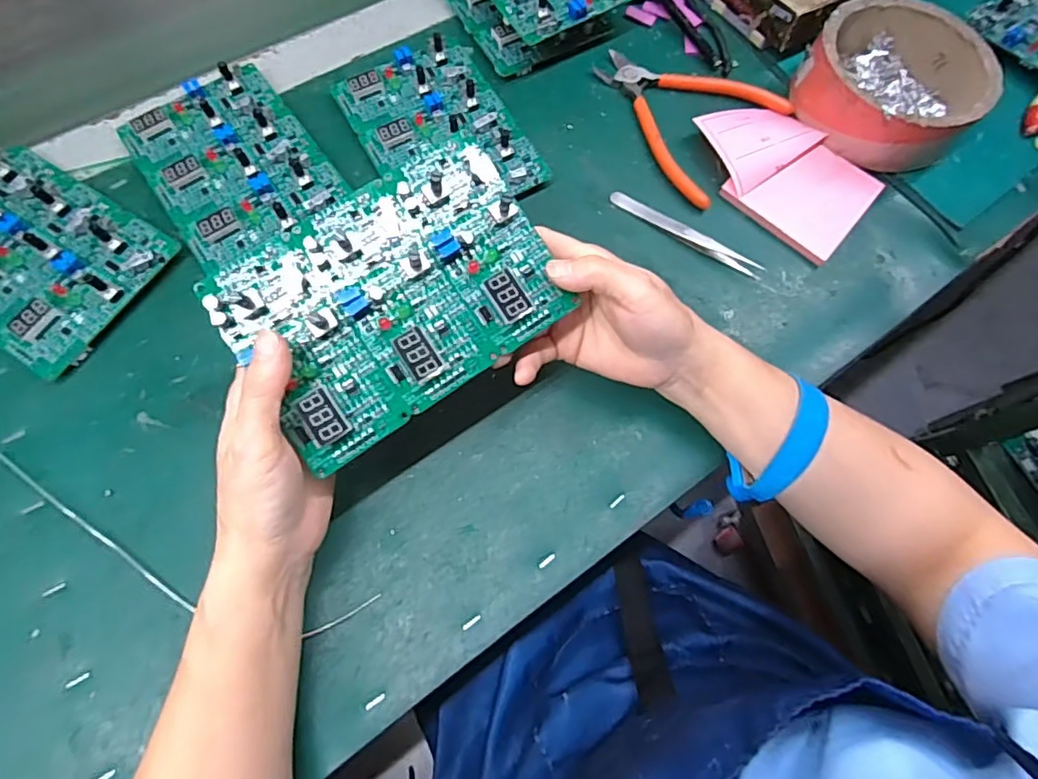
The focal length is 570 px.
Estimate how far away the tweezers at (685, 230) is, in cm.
39.6
